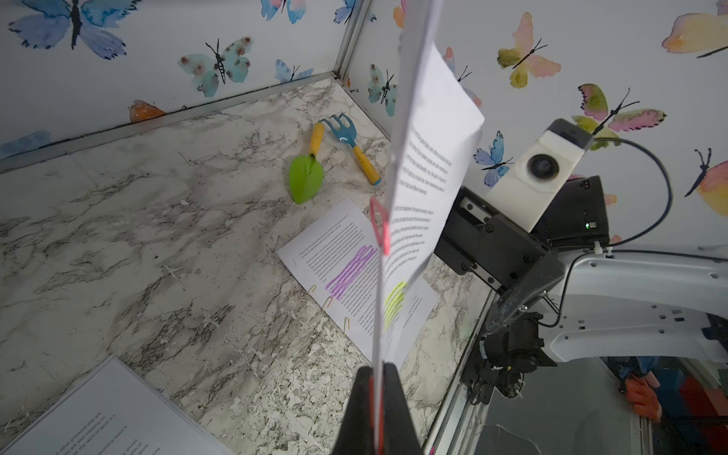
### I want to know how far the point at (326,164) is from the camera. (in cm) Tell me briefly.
The point at (326,164) has a depth from the camera of 59.9 centimeters.

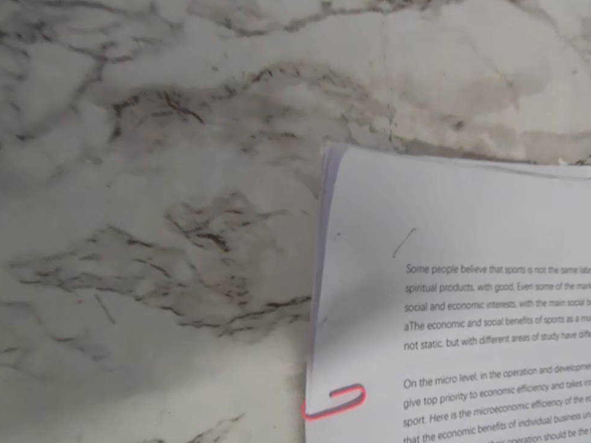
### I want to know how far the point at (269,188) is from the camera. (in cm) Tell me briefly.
The point at (269,188) has a depth from the camera of 14.1 centimeters.

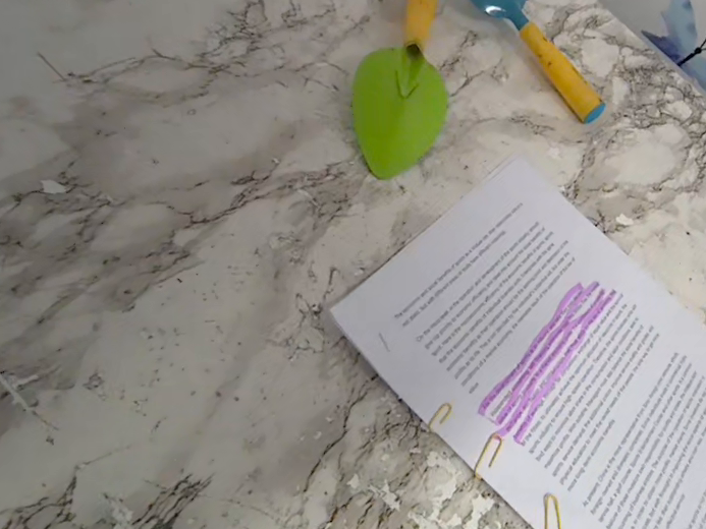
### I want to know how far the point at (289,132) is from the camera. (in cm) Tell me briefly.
The point at (289,132) has a depth from the camera of 51.0 centimeters.

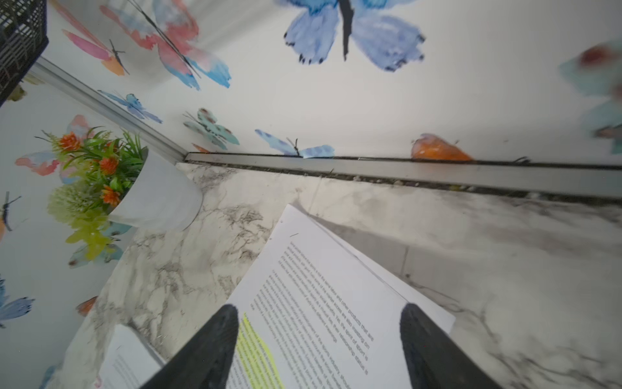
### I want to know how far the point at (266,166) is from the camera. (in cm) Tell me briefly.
The point at (266,166) has a depth from the camera of 37.3 centimeters.

